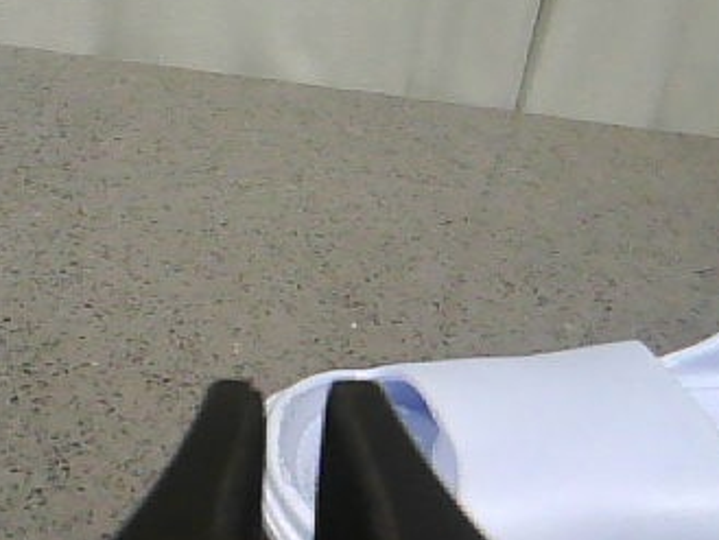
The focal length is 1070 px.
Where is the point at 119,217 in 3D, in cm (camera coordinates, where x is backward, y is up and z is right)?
(-45.0, 2.2, -10.1)

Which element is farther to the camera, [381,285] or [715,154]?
[715,154]

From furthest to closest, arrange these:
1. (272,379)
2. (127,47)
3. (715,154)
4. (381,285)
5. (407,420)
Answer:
(715,154) > (127,47) > (381,285) > (272,379) > (407,420)

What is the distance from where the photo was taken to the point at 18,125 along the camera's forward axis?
1.647 ft

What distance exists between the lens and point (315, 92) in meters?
0.623

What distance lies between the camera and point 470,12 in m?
0.632

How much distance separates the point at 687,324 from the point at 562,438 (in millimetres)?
202

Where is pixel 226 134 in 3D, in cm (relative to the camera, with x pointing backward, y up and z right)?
(-54.5, 6.9, -6.8)

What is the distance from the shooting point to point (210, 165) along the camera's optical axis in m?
0.512

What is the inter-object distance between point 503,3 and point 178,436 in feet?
1.266

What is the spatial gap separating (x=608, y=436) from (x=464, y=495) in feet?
0.151

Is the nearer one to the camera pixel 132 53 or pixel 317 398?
pixel 317 398

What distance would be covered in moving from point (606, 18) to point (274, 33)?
20.4 centimetres

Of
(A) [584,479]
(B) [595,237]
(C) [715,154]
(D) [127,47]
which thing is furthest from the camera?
(C) [715,154]

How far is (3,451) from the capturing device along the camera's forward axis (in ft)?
1.047

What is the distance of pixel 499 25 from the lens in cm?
64.0

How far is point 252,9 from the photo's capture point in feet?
1.984

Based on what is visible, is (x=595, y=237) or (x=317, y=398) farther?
(x=595, y=237)

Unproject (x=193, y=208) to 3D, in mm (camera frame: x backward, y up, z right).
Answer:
(-470, 27, -73)

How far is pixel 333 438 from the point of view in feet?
0.330

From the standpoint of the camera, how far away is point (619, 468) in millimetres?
295

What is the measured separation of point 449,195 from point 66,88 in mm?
207

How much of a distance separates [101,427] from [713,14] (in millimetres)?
490
